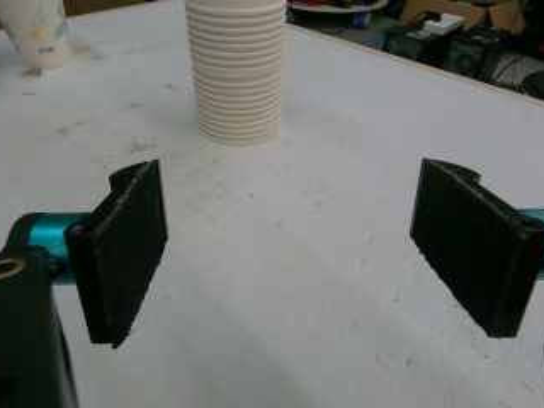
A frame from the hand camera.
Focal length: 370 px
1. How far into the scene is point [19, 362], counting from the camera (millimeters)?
About 48 millimeters.
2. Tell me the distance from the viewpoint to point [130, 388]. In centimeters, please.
About 15.3 centimeters.
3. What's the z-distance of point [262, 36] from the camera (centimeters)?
About 25.5 centimeters.
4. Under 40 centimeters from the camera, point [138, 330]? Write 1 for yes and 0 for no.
1
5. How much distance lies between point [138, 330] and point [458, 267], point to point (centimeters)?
About 14.3 centimeters.
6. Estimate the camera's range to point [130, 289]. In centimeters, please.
About 8.5 centimeters.
